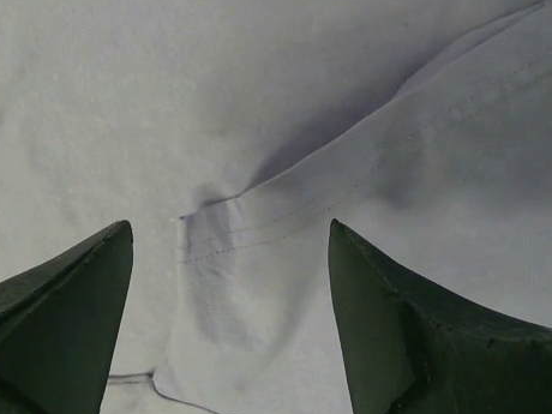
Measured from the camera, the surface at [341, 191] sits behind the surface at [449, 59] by 2.6 cm.
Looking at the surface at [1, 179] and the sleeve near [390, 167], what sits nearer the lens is the sleeve near [390, 167].
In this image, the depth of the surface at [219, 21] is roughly 16.3 cm.
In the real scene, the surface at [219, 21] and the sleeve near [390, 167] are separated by 8.1 cm, point to point.
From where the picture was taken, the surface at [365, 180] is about 17.7 cm away.
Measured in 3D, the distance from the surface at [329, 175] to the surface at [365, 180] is 1.3 cm.
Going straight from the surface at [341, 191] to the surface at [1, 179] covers 15.4 cm.
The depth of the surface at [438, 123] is 16.1 cm.
